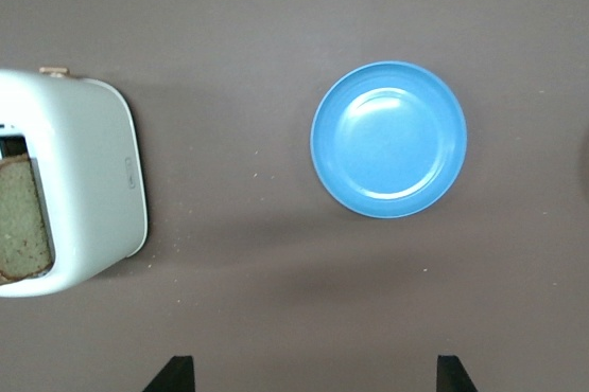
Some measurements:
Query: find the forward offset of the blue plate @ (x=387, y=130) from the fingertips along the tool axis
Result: 0.386 m.
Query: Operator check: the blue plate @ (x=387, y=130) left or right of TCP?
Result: Right.
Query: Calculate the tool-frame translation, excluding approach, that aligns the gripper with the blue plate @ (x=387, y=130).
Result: 0.068 m right, 0.131 m up.
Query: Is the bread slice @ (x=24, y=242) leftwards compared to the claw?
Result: Yes.
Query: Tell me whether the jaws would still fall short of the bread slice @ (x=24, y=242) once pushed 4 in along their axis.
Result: Yes.
